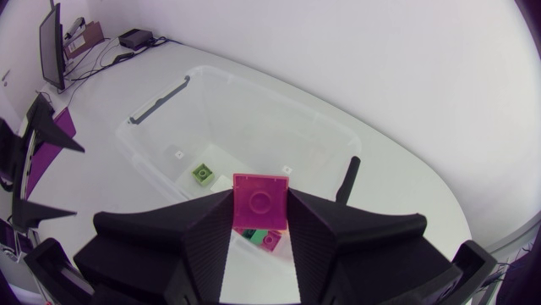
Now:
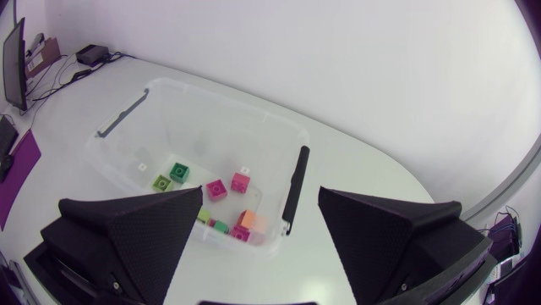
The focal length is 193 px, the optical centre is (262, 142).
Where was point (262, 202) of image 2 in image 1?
hidden
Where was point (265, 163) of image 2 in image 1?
[308, 167]
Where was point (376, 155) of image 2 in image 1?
[421, 168]
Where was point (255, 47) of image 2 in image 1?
[307, 39]
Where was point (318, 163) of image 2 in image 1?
[362, 171]
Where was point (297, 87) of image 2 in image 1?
[348, 86]
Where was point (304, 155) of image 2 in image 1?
[354, 167]
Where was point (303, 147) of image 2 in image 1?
[354, 158]
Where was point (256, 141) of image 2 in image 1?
[303, 142]
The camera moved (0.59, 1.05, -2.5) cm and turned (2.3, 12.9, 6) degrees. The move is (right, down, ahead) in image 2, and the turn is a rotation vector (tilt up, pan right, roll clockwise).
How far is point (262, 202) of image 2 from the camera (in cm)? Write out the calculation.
Same point in image 1: hidden, so can't triangulate
Depth by eye ≈ 37.3 cm
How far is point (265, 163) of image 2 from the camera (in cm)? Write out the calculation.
Same point in image 1: (308, 167)
Lens distortion: small
Corrected for the turn = (308, 167) rotated by (-2.3, -12.9, -6) degrees = (267, 172)
Disparity in y = 172 - 163 = 9 px, too small to triangulate
Depth by eye ≈ 33.5 cm
